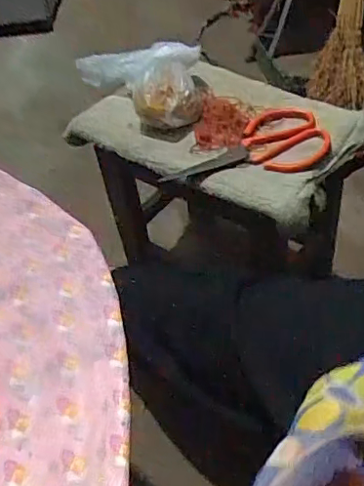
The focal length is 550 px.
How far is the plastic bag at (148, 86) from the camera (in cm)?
71.8
